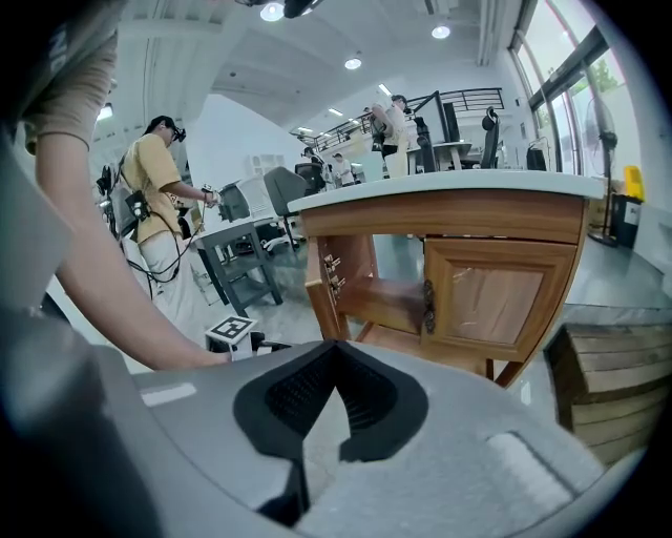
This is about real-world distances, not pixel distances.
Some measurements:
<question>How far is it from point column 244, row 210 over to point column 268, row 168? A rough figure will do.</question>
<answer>Estimated: 1.9 meters.</answer>
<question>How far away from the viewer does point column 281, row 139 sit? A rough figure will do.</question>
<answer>3.3 meters, roughly.</answer>
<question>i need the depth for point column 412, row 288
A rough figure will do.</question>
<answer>Maybe 0.5 meters.</answer>
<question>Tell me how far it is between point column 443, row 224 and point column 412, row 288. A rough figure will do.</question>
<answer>Best guess: 0.4 meters.</answer>
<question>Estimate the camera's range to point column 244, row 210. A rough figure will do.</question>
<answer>Somewhere near 1.9 meters.</answer>
